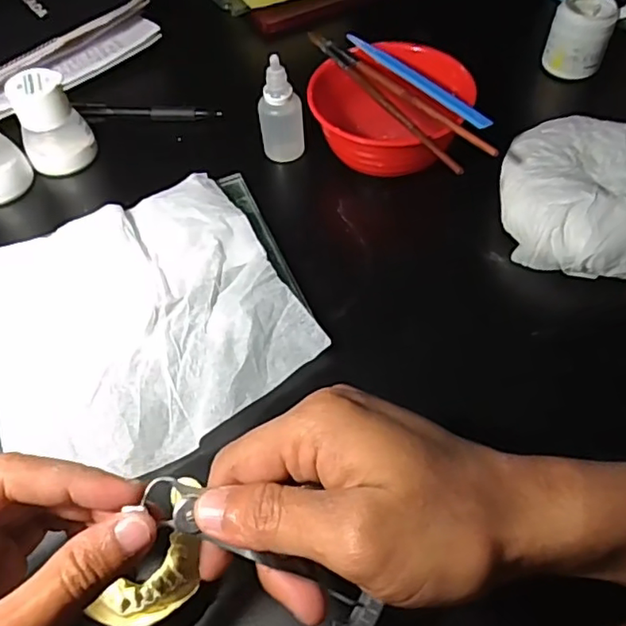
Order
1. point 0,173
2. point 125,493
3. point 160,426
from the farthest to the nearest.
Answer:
point 0,173 → point 160,426 → point 125,493

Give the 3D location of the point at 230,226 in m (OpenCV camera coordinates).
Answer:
(-0.053, -0.056, 0.378)

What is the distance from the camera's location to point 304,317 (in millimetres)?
339

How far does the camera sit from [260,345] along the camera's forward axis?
1.079 ft

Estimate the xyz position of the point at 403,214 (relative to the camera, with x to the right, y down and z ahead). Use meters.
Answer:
(0.061, -0.067, 0.395)

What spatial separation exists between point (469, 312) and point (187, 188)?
0.205 meters

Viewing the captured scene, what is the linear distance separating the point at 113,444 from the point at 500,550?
0.198 meters

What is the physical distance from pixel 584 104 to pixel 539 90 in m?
0.051

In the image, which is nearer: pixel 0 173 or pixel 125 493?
pixel 125 493

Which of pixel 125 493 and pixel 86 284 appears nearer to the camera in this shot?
pixel 125 493

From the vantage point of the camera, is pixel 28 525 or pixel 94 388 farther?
pixel 94 388

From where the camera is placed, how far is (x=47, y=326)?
0.345 meters

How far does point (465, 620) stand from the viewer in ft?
0.885

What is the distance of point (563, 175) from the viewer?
356 millimetres

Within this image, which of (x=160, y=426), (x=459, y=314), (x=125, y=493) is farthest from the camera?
(x=459, y=314)

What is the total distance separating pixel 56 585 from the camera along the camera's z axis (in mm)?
192

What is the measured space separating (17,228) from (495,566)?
16.29 inches

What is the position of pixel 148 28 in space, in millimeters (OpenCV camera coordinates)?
(-143, -249, 511)

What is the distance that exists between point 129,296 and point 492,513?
0.785 feet

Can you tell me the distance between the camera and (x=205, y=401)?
0.312 meters

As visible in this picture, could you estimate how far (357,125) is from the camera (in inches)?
16.82

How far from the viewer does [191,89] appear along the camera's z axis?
607 millimetres
